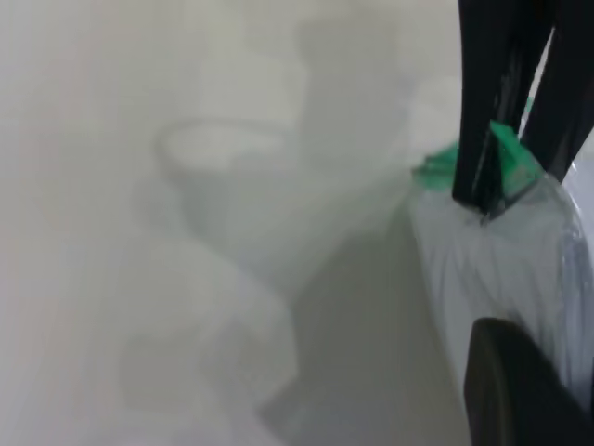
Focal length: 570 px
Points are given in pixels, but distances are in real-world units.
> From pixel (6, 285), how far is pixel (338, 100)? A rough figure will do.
201 millimetres
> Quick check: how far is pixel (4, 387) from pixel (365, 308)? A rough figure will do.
155 millimetres
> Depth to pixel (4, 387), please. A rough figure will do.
227 millimetres
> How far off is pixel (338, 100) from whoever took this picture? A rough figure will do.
337 millimetres
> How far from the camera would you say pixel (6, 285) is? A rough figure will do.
249 millimetres
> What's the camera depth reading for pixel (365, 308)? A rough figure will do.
267 millimetres
